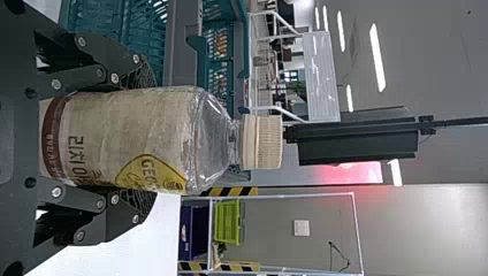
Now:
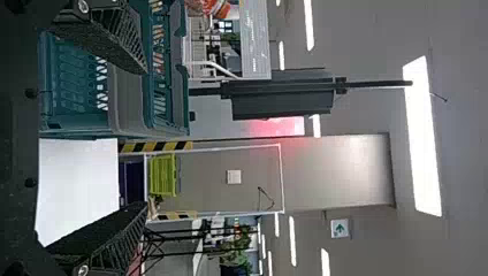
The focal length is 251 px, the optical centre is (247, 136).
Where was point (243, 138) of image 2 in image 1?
[310, 185]
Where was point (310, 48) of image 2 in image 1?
[381, 89]
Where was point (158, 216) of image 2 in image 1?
[220, 266]
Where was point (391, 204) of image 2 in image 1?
out of view
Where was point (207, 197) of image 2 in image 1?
[272, 249]
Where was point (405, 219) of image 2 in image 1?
out of view
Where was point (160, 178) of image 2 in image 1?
[224, 225]
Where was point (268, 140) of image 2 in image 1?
[339, 188]
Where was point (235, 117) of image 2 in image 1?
[302, 163]
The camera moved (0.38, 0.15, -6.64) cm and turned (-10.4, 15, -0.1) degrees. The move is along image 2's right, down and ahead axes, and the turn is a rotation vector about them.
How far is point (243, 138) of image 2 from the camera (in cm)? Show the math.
In image 1: (310, 185)
Lens distortion: small
Without the rotation = (310, 185) rotated by (10.4, -15, 0.1) degrees = (242, 138)
Disparity in x = 242 − 243 = -1 px, too small to triangulate
Estimated depth ≈ 239.5 cm
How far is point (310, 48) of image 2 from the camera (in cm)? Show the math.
In image 1: (381, 89)
Lens distortion: small
Without the rotation = (381, 89) rotated by (10.4, -15, 0.1) degrees = (310, 47)
Disparity in y = 47 − 48 = -1 px, too small to triangulate
Estimated depth ≈ 457.0 cm
